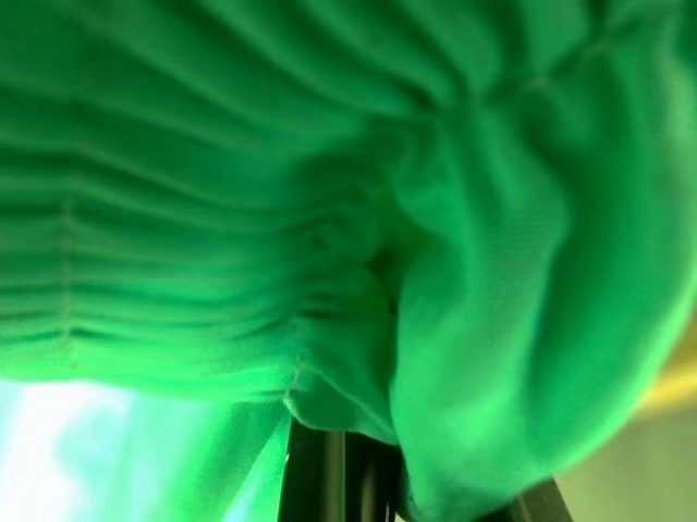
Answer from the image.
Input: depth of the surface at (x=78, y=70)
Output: Close to 12.1 cm.
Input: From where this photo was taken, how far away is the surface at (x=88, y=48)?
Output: Depth: 11.9 cm.
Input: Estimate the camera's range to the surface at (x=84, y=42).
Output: Close to 11.8 cm.
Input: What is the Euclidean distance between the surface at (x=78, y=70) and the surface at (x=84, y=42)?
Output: My estimate is 0.8 cm.
